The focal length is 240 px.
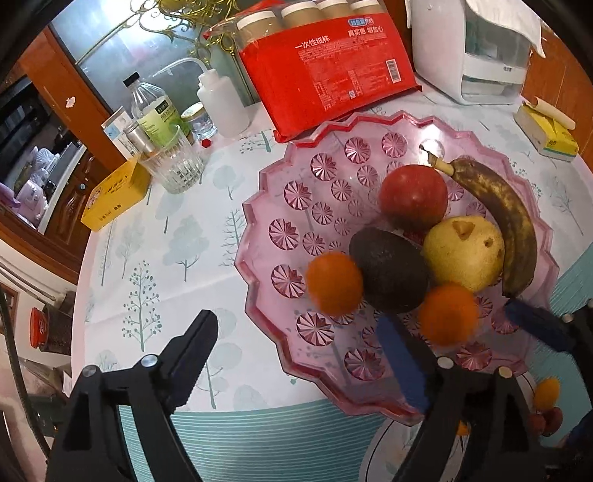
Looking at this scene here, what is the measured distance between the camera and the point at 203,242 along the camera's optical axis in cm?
27.8

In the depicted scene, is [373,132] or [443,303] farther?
[373,132]

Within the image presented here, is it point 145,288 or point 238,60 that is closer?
point 145,288

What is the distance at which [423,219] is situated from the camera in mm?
174

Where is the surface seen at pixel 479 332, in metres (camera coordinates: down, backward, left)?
(0.068, -0.129, -0.141)

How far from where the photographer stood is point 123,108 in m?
0.35

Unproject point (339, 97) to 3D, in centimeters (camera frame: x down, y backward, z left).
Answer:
(-20.5, -28.7, -6.1)

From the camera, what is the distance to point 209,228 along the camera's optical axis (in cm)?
28.7

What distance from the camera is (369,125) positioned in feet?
0.73

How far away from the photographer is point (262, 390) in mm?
180

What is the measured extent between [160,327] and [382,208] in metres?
0.28

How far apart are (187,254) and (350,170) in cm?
21.9

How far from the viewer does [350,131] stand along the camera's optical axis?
226 mm

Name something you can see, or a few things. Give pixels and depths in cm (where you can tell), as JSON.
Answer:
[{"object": "scalloped pink glass bowl", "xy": [266, 207]}, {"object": "round orange mandarin", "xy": [334, 282], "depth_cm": 15.4}, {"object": "dark oval avocado", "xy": [390, 270], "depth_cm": 15.6}]

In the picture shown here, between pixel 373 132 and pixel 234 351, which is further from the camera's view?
pixel 373 132

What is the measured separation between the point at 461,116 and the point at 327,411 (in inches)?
18.27

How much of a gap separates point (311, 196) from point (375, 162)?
0.273ft

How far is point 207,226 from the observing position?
289 mm
